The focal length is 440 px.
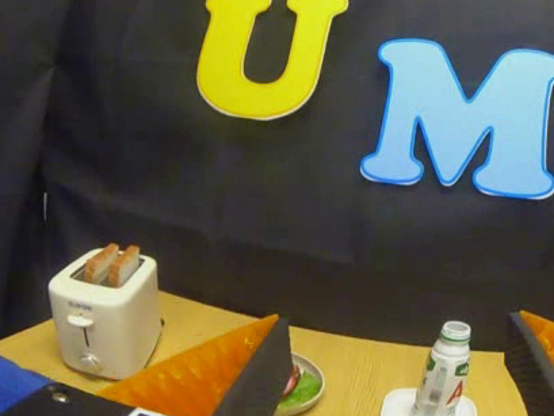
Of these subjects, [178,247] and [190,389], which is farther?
[178,247]

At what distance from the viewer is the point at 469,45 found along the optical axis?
1.797 ft

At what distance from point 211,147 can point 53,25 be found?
48.2cm

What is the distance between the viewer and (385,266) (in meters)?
0.639

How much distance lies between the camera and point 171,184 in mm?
743

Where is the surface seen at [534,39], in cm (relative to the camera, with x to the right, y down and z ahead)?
(35.8, -27.4, 51.1)

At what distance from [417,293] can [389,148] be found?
252 mm

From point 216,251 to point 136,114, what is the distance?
0.991ft

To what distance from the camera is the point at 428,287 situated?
24.53 inches

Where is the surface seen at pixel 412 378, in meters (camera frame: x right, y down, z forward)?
(0.166, 0.275, 0.552)

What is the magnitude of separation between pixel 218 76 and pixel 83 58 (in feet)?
1.070

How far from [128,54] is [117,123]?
14.3cm

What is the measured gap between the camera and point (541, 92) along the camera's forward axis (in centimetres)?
51.8

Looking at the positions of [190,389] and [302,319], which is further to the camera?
[302,319]

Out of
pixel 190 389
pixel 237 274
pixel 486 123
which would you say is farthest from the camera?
pixel 237 274

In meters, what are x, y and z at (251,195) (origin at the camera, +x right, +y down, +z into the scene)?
(-0.041, -0.021, 0.696)

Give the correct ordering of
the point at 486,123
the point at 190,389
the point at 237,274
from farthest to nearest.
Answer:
the point at 237,274
the point at 486,123
the point at 190,389

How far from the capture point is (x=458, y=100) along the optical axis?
563mm

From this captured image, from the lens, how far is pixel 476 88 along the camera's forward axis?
1.823 ft

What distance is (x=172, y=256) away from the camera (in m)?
0.767

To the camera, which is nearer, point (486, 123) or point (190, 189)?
point (486, 123)

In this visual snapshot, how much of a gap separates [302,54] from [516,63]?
0.320m

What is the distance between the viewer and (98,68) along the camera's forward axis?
77.2cm
